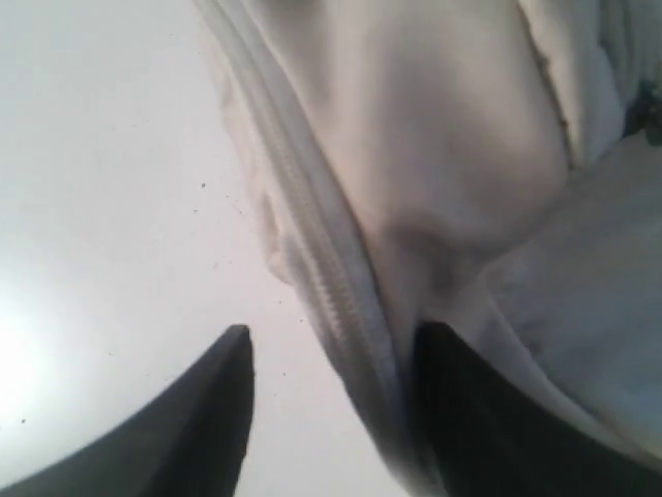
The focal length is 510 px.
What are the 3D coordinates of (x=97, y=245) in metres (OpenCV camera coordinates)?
(-0.147, 0.013, 0.324)

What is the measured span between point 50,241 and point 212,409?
0.997 feet

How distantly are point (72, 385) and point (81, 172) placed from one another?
0.136 metres

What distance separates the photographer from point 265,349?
0.280 metres

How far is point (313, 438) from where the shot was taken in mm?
268

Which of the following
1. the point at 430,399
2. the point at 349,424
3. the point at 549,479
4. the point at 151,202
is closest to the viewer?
the point at 549,479

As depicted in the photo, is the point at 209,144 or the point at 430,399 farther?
the point at 209,144

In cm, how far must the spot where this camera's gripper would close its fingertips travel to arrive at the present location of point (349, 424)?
15.8

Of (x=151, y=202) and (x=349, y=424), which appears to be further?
(x=151, y=202)

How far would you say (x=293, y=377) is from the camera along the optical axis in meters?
0.273

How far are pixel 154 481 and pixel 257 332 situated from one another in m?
0.223

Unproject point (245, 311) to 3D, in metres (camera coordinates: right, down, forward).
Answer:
(-0.047, 0.048, 0.285)

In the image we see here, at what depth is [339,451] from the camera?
26.2 cm

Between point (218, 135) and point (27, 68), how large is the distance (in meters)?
0.163

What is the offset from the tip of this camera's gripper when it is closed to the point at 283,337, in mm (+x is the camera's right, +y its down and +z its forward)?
(-26, 29, 157)

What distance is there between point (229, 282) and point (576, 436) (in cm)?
23.5

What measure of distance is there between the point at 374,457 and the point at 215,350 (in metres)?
0.185

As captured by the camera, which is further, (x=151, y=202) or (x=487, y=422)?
(x=151, y=202)

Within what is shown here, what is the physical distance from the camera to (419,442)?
10.9 cm

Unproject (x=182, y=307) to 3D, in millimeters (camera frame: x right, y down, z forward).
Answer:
(-86, 48, 300)

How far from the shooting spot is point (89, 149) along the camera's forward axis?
1.085 feet

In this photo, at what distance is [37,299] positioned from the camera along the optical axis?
340 millimetres

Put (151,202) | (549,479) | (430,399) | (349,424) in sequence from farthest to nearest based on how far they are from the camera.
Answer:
(151,202), (349,424), (430,399), (549,479)

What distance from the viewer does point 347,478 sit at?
260mm

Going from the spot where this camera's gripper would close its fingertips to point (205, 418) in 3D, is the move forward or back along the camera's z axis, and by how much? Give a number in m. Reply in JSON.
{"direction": "back", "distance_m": 0.040}

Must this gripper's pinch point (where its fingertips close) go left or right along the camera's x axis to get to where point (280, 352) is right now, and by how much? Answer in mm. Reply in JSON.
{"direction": "left", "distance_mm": 28}

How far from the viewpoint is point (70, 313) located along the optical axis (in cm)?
33.0
